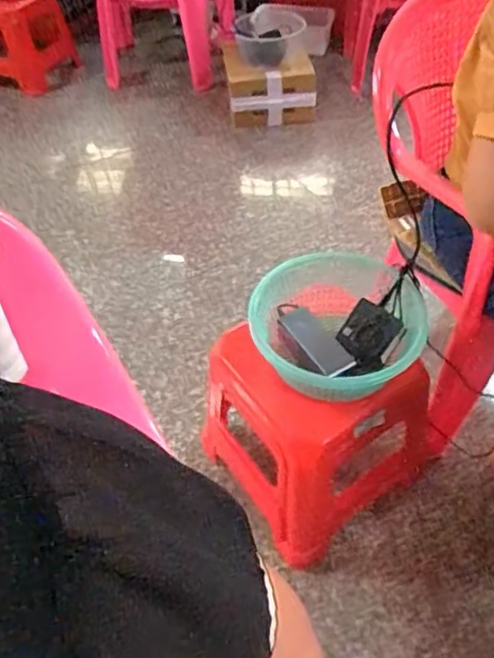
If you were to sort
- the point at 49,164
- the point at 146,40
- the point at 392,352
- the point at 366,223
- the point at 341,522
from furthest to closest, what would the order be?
the point at 146,40 → the point at 49,164 → the point at 366,223 → the point at 341,522 → the point at 392,352

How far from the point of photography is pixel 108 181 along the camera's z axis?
5.738 feet

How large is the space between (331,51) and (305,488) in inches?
87.23

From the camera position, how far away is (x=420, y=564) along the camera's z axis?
94.1cm

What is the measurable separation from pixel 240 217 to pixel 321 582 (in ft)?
3.173

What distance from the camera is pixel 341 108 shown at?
2.041 meters

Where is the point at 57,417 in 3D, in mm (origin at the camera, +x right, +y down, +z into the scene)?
(-69, 32, 223)

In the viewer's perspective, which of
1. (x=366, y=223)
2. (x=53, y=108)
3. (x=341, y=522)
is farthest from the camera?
(x=53, y=108)

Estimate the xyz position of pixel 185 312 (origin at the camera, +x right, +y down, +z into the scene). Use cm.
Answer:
(-13.9, -3.9, 135.9)

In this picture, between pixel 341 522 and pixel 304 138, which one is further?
pixel 304 138

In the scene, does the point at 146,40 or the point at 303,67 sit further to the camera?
the point at 146,40

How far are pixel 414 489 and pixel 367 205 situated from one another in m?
0.866

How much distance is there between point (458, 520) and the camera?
978mm

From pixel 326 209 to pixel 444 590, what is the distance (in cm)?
102.6

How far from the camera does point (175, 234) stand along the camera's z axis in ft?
4.948

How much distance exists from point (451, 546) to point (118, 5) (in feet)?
6.874

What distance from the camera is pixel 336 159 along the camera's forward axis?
1.771 meters

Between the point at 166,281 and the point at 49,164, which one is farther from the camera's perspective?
the point at 49,164

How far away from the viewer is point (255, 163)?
174.6 centimetres

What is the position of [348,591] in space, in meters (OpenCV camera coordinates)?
(0.158, 0.406, 0.920)

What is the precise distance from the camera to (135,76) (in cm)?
241.1

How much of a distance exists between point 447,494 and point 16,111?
174.7cm

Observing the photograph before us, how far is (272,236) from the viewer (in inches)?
58.66
